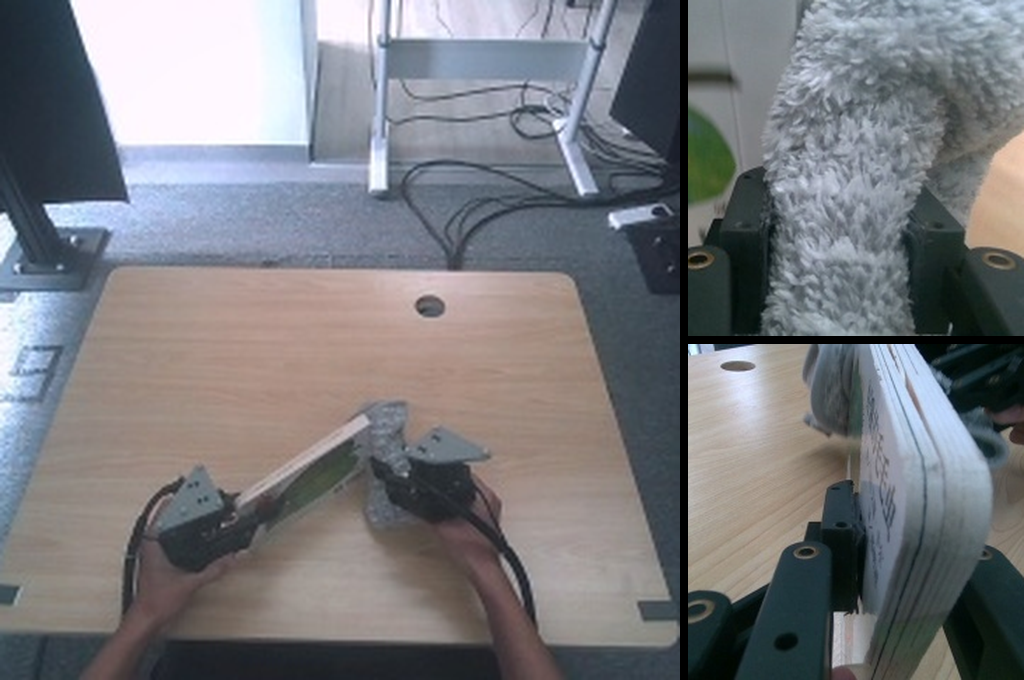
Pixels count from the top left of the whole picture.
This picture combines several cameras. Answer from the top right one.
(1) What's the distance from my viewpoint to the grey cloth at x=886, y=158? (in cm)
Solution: 7.8
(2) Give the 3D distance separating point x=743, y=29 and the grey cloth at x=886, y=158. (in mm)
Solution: 46
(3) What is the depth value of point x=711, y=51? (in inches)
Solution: 3.8
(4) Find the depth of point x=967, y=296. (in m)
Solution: 0.068
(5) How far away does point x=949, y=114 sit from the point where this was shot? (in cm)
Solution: 8.6
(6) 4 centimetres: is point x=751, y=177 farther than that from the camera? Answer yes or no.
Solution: yes
